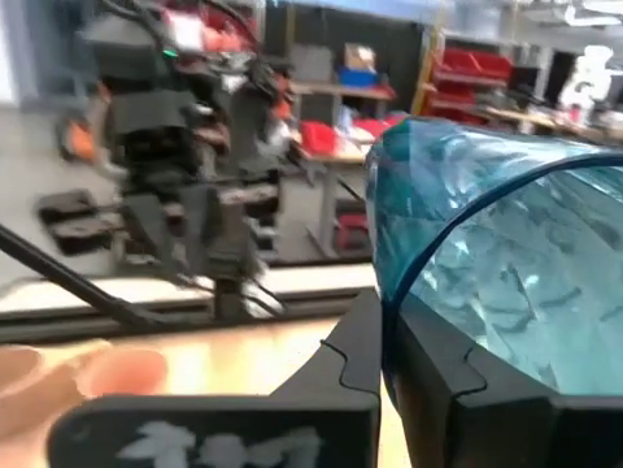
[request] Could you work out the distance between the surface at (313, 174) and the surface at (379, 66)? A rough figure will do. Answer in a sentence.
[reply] The real-world distance between the surface at (313, 174) and the surface at (379, 66) is approximately 142 centimetres.
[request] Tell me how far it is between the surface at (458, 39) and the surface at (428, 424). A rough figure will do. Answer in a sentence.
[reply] Measured in 3D, the distance from the surface at (458, 39) to the surface at (428, 424) is 534 centimetres.
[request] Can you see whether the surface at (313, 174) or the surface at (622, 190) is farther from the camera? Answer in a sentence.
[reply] Of the surface at (313, 174) and the surface at (622, 190), the one sitting further away is the surface at (313, 174).
